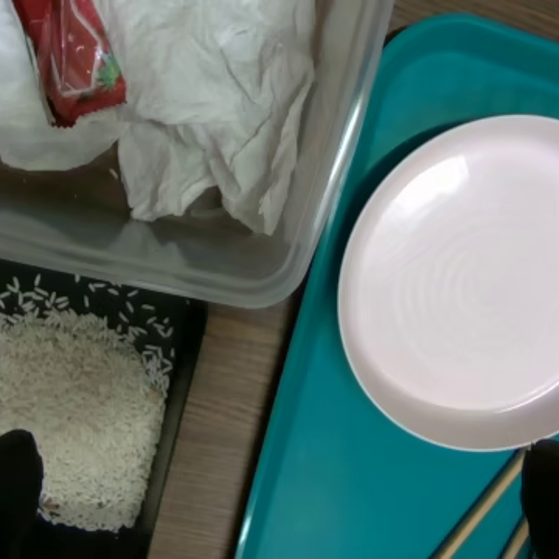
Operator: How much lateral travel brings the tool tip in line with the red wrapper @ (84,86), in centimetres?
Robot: I'd say 8.7 centimetres to the left.
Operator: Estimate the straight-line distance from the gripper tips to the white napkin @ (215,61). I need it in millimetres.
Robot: Estimated at 189 millimetres.
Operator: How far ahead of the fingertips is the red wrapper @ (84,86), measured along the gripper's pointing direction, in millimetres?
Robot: I'd say 163 millimetres.
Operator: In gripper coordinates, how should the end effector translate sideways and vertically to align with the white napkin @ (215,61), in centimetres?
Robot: Go 3.1 centimetres to the left and 6.1 centimetres up.
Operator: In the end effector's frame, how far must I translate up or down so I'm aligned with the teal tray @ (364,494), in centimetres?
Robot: For the arm to point straight at the teal tray @ (364,494), its up/down shift in the gripper's own frame is 18.5 centimetres down.
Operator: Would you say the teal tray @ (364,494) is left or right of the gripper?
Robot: For the teal tray @ (364,494), it's right.
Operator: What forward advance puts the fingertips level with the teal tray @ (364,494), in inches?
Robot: Around 6.0 inches to go.
